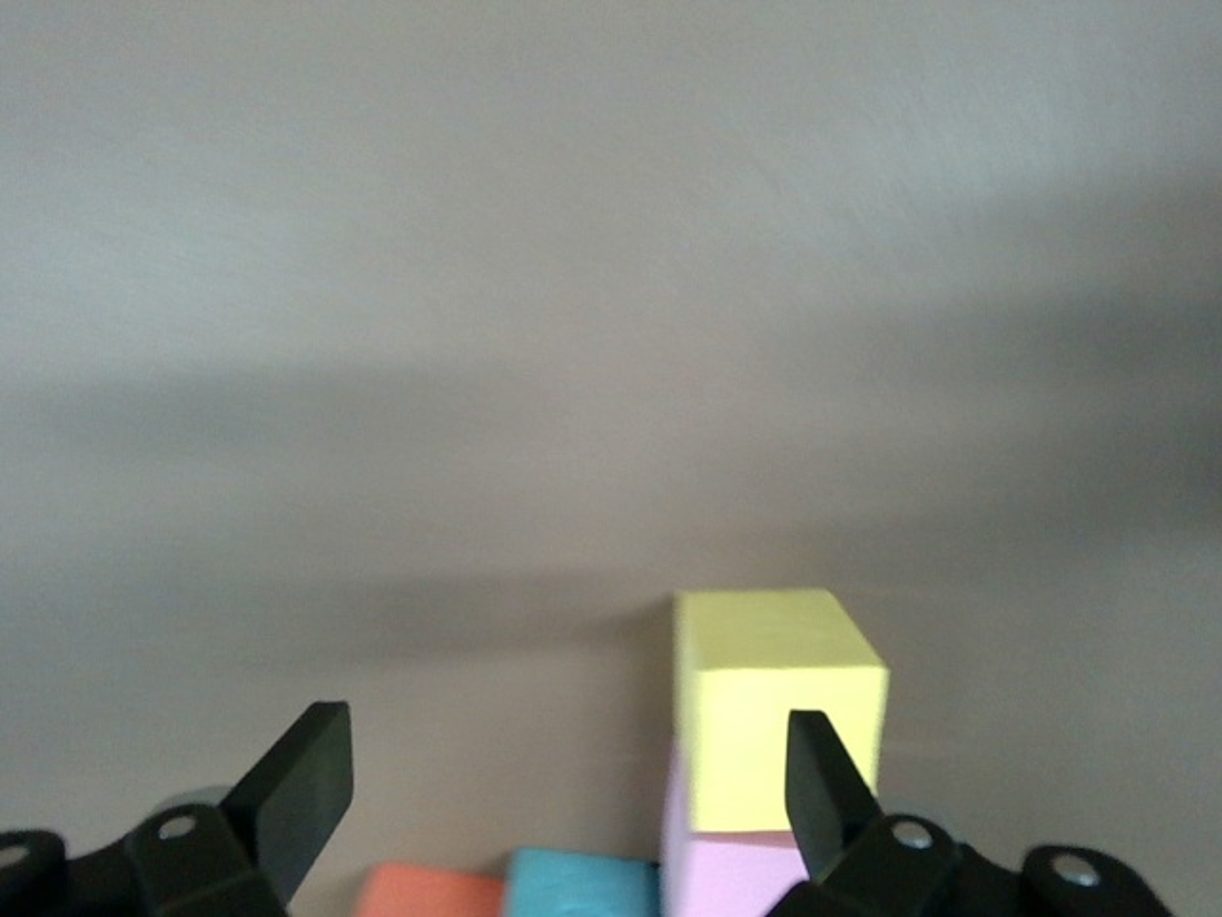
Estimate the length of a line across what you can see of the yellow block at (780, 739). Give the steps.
Physical size ≈ 8.2 cm
Edges: (780, 593), (780, 828)
Apparent size = 828 - 593 = 235 px
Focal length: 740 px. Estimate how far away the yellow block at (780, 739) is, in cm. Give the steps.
Distance = focal length × physical size / apparent size = 740 × 8.2 / 235 = 25.8 cm
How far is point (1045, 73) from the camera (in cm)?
24.8
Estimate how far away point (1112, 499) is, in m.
0.282
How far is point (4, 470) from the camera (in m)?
0.284
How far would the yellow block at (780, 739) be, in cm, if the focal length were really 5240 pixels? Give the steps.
Distance = focal length × physical size / apparent size = 5240 × 8.2 / 235 = 182.8 cm
